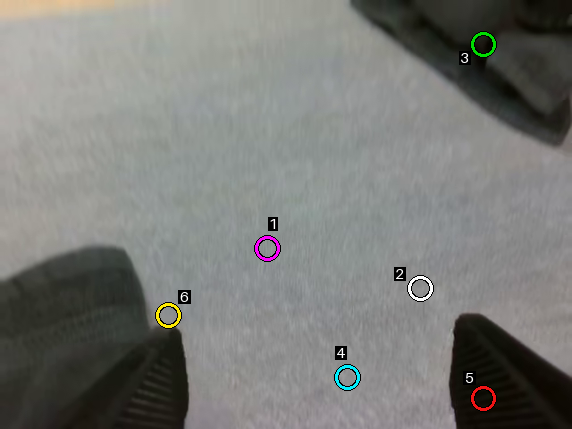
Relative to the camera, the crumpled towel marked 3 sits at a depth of 57 centimeters.
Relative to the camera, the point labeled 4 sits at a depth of 40 centimeters.
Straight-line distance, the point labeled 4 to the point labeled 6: 14 centimeters.
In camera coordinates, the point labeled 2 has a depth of 45 centimeters.
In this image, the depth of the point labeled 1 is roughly 45 centimeters.
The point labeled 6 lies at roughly 42 centimeters from the camera.
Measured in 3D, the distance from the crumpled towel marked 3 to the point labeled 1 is 32 centimeters.
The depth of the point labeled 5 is 9 centimeters.
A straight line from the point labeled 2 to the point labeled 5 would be 36 centimeters long.
